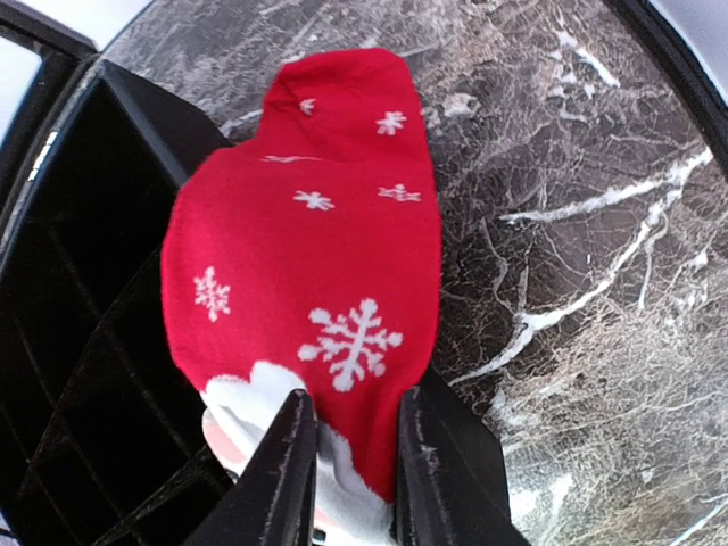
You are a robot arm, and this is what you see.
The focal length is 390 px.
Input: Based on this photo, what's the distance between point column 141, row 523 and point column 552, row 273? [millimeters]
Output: 239 millimeters
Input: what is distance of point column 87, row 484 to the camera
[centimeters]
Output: 17.9 centimeters
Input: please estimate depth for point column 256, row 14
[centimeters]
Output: 19.6 centimeters
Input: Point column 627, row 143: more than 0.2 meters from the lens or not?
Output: No
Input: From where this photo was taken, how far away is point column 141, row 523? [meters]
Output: 0.158 meters
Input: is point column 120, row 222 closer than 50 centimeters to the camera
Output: Yes
